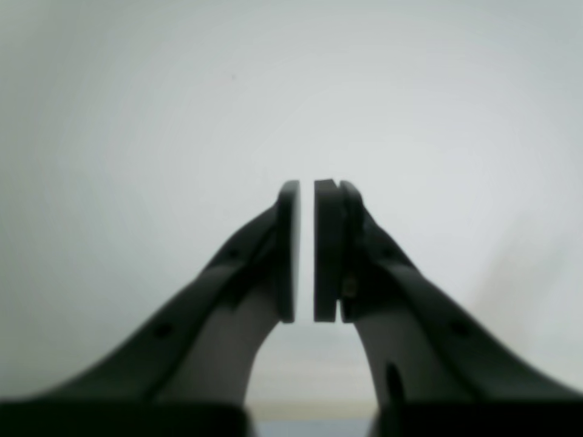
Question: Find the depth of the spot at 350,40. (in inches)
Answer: 20.2 inches

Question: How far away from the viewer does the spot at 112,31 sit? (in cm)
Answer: 49.1 centimeters

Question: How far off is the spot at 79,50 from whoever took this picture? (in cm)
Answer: 49.7 centimeters

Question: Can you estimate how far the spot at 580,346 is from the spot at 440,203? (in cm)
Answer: 56.6 centimeters

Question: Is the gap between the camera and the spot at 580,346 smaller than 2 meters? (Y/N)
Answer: Y

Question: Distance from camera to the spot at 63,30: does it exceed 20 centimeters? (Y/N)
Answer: Y

